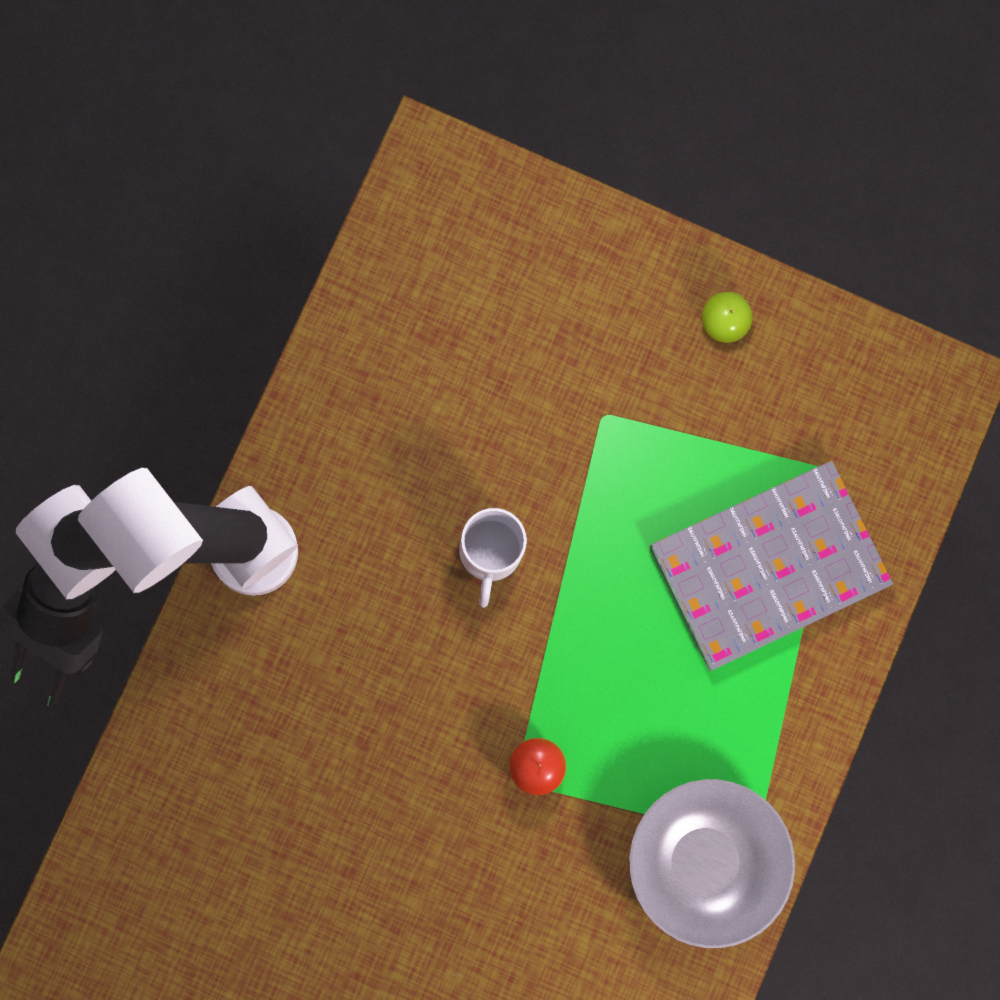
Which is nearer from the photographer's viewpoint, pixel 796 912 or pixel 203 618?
pixel 203 618

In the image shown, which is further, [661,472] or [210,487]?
[210,487]

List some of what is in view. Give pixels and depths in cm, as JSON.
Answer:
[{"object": "book", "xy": [770, 565], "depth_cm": 252.0}, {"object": "bowl", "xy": [712, 863], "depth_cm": 248.4}]

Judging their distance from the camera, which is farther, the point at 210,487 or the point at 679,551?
the point at 210,487

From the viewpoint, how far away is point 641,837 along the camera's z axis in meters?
2.45

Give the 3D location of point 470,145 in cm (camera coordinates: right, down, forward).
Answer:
(-3.6, -43.1, 260.7)

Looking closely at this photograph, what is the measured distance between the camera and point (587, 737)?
250.3 cm

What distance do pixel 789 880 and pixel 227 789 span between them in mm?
651

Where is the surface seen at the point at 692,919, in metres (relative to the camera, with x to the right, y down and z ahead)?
(0.221, 0.481, 2.458)

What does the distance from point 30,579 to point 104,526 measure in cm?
28.8

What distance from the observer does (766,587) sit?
8.254 ft

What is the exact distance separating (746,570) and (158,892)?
775mm

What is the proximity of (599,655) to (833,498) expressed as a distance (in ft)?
1.09

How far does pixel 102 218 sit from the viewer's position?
138.18 inches

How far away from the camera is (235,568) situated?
2357 millimetres

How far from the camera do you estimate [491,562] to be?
2.53 metres

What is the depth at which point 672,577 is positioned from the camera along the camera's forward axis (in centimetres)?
251.2

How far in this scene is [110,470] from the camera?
3.45m
